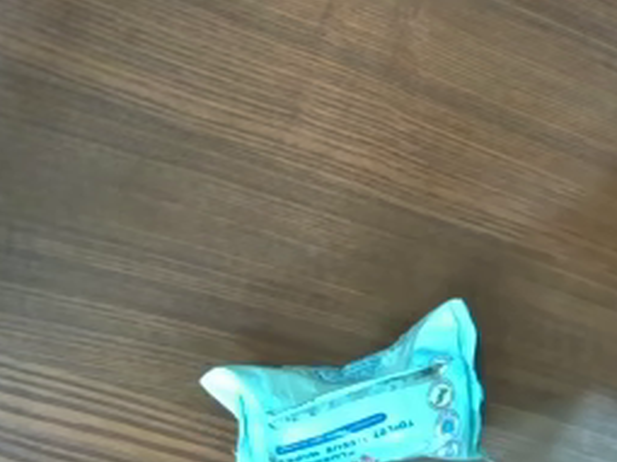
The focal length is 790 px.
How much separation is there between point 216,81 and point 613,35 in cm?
20.0

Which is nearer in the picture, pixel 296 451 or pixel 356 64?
pixel 296 451

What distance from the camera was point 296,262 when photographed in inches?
14.39

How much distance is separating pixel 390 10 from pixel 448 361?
6.43 inches

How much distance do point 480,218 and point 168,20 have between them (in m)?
0.17

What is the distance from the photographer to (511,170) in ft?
1.26

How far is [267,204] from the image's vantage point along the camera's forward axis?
1.186 ft

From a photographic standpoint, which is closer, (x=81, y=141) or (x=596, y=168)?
(x=81, y=141)

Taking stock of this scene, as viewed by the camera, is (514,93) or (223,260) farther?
(514,93)

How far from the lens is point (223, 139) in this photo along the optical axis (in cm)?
35.7

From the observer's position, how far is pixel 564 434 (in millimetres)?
399

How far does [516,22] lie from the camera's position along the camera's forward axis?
15.08 inches

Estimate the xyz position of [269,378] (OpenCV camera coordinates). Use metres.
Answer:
(-0.016, 0.063, 0.331)

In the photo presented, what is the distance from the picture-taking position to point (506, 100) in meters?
0.38

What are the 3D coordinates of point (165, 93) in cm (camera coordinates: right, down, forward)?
(-6.1, -5.9, 35.1)

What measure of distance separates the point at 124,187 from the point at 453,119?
6.15 inches

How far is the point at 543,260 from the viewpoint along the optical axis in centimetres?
39.2

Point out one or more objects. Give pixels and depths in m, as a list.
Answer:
- teal packet (352, 414): 0.326 m
